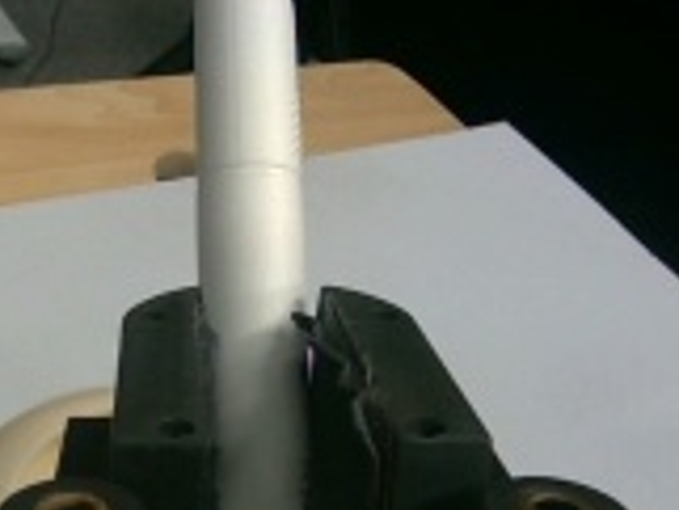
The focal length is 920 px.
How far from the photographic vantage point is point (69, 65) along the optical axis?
1604 mm

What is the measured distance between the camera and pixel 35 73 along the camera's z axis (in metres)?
1.537

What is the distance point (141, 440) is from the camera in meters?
0.074

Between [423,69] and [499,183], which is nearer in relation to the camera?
[499,183]

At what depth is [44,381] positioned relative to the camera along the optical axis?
30.1cm

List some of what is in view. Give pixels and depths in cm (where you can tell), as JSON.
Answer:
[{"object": "pen", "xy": [250, 212], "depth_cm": 11.4}, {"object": "cup", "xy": [6, 482]}]

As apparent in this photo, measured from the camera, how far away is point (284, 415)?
10.0 centimetres

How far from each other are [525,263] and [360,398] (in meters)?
0.438

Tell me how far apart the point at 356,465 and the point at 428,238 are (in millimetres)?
408

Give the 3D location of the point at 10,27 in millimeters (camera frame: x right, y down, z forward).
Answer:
(-560, -391, 1529)

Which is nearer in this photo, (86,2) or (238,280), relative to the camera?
(238,280)

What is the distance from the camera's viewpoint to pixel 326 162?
49.7 centimetres

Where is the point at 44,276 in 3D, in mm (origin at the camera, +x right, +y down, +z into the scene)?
(-112, 7, 337)

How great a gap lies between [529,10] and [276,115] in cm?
110.3

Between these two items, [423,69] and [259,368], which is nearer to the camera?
[259,368]

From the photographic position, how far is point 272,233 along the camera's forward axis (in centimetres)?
11.4

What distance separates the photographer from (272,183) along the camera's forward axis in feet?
0.386

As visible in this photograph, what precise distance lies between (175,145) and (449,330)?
170mm
